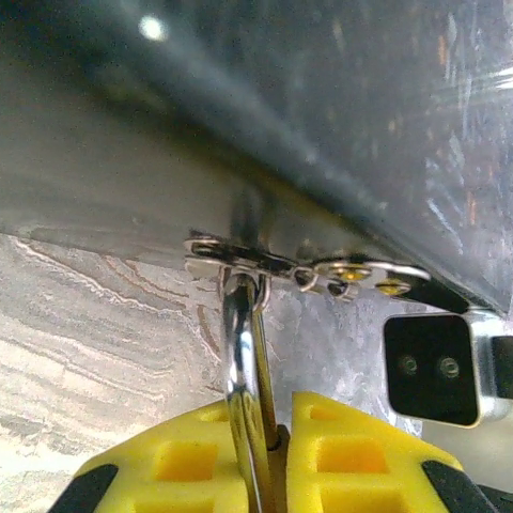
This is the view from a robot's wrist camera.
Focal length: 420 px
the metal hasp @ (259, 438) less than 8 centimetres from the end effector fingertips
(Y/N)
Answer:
Y.
